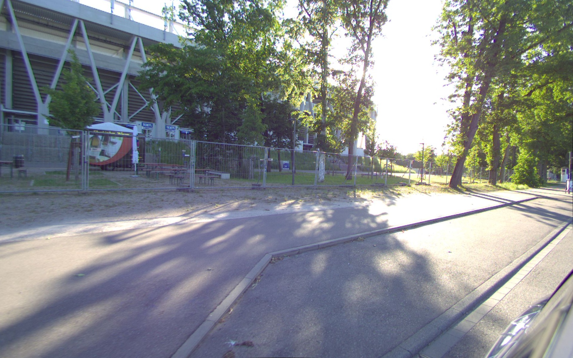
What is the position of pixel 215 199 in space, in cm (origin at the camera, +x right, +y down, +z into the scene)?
(-219, 75, 963)

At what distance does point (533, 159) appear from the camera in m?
34.9

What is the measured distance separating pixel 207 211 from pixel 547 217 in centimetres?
1176

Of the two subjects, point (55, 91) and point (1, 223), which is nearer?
point (1, 223)

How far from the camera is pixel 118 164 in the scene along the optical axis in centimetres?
2275

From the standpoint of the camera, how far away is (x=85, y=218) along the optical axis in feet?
20.2

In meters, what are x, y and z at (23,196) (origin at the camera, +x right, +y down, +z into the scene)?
(-7.43, 0.57, 8.49)

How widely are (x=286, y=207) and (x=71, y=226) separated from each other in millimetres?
5427

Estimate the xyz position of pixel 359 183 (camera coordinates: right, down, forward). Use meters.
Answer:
(5.68, 0.53, 22.01)

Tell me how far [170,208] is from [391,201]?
845 cm

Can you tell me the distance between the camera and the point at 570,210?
12.9 m

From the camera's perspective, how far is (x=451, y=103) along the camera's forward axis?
23810mm

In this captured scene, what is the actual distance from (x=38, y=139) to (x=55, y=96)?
33145 millimetres

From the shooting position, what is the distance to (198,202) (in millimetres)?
8915

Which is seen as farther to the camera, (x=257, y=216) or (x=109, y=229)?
(x=257, y=216)

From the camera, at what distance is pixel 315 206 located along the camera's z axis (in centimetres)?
952

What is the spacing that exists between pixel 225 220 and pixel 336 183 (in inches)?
557

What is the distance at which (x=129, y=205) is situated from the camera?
25.7 ft

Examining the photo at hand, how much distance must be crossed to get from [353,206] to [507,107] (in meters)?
26.8

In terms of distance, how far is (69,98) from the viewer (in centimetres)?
1300

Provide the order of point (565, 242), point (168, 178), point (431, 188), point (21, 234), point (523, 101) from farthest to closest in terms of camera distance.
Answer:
point (523, 101)
point (431, 188)
point (168, 178)
point (565, 242)
point (21, 234)

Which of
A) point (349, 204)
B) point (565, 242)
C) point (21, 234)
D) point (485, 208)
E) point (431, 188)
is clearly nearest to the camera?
point (21, 234)

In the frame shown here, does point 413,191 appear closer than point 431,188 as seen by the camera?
Yes
